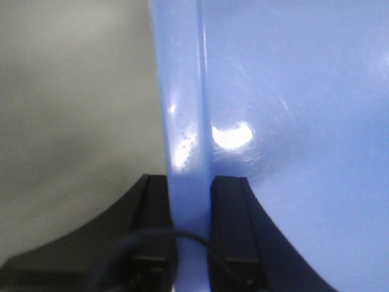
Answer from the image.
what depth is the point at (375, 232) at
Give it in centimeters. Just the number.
15.5
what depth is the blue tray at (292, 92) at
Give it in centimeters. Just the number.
13.9
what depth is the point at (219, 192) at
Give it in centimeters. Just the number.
9.9
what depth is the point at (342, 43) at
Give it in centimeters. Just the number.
13.5
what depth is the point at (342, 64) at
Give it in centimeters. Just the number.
13.6
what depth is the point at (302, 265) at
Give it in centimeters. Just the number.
6.7
